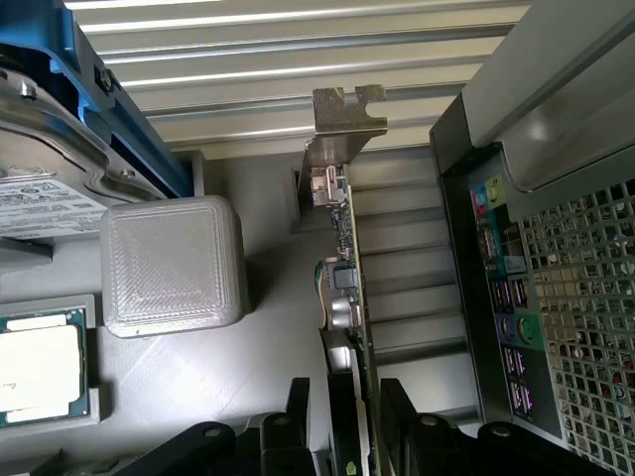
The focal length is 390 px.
| the grey tray @ column 259, row 327 vs the grey block @ column 174, row 263 nearer | The grey block. |
| measured distance the grey tray @ column 259, row 327 to the grey block @ column 174, row 263 | 0.143 m. |
| the processor chip @ column 41, row 372 camera range | 0.190 m. |
